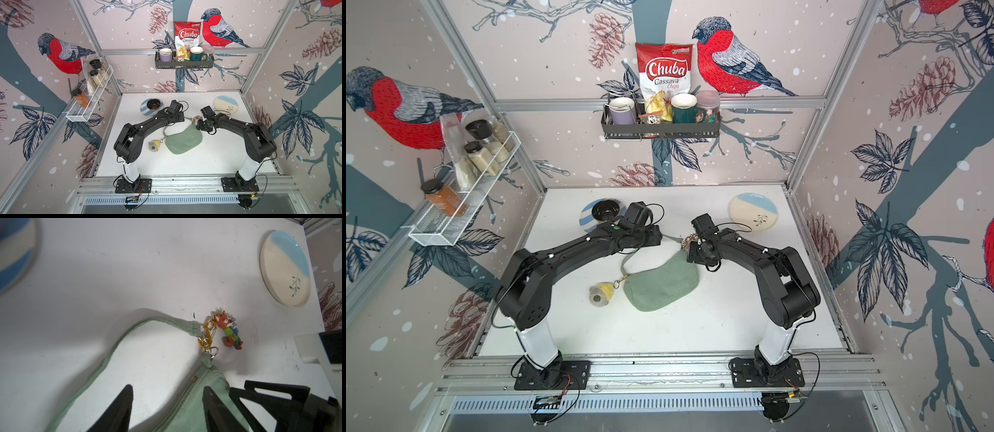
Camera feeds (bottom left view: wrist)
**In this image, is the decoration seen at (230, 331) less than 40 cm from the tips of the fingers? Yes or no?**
Yes

